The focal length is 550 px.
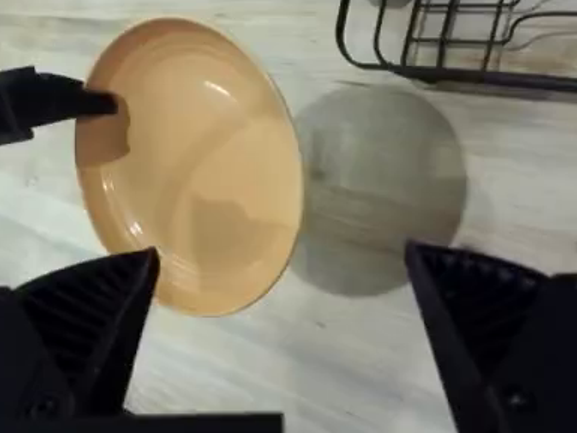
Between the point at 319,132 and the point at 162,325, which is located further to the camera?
the point at 162,325

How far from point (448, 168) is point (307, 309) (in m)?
0.173

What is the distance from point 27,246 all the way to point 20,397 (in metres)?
0.671

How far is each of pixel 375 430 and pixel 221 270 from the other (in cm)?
21.8

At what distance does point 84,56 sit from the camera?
67.5cm

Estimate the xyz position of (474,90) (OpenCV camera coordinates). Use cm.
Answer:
(14.2, -9.7, 42.2)

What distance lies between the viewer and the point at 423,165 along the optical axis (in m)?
0.441

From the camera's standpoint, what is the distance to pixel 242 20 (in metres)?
0.546

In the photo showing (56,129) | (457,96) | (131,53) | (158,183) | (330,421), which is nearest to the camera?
(131,53)

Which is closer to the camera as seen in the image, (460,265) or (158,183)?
(460,265)

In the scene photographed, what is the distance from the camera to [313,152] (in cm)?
49.3

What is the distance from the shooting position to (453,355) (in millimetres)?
142

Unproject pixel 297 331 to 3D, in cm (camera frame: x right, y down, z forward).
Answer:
(0.8, 10.4, 49.5)

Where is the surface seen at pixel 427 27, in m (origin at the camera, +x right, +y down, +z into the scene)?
(0.113, -0.153, 0.444)

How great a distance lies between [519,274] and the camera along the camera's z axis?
0.155 m

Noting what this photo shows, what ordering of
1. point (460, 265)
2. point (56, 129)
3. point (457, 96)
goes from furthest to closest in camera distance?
point (56, 129)
point (457, 96)
point (460, 265)

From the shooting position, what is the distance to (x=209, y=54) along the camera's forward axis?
0.302 metres

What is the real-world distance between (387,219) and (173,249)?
0.613 ft

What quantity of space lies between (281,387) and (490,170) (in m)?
0.263

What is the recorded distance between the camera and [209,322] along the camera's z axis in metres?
0.549

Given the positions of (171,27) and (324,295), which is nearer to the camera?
(171,27)

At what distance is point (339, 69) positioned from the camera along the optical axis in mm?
484
